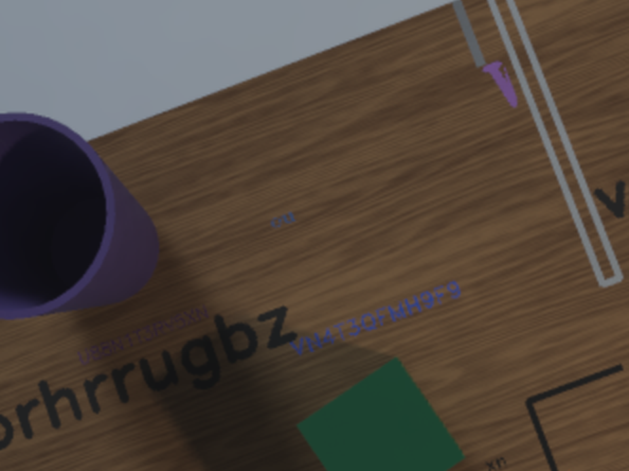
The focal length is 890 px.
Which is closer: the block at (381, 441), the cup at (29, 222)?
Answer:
block
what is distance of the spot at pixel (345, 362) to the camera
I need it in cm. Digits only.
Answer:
39.2
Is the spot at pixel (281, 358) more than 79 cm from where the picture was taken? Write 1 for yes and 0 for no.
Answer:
0
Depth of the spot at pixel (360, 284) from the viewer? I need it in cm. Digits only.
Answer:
39.6
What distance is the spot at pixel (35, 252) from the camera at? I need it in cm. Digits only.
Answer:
39.7
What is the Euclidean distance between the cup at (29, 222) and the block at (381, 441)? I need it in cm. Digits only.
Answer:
18.0
